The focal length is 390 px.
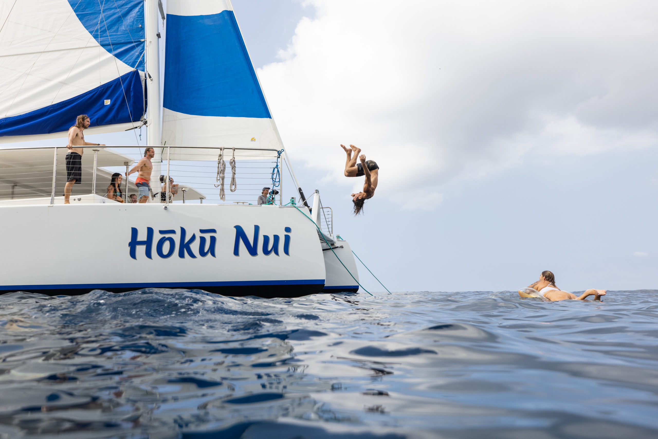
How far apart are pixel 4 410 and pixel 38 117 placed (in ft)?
27.7

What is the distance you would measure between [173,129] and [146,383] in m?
7.12

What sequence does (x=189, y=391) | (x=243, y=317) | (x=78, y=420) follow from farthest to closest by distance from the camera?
(x=243, y=317) → (x=189, y=391) → (x=78, y=420)

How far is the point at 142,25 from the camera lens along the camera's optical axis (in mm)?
7945

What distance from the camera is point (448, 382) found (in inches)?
59.2

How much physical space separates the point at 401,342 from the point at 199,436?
1400 millimetres

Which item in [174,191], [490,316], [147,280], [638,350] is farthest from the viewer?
[174,191]

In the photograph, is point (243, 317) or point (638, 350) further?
point (243, 317)

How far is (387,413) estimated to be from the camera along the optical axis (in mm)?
1176

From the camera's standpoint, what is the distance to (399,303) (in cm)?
551

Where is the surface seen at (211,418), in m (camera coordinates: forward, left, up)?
(1.14, 0.35, -0.58)

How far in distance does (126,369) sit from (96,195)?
4.37m

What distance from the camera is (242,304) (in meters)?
3.87

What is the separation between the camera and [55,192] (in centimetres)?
709

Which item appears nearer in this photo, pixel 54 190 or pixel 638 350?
pixel 638 350

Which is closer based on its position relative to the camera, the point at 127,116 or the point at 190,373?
the point at 190,373

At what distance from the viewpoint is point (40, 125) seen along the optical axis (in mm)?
7707

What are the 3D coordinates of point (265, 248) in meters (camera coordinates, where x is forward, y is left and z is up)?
(5.18, 0.85, -0.39)

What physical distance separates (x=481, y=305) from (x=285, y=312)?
261 cm

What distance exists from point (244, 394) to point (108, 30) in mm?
8987

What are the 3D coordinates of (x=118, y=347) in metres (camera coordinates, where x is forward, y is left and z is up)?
(2.01, 1.09, -0.66)

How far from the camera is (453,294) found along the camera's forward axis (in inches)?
398

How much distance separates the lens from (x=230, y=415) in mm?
1159
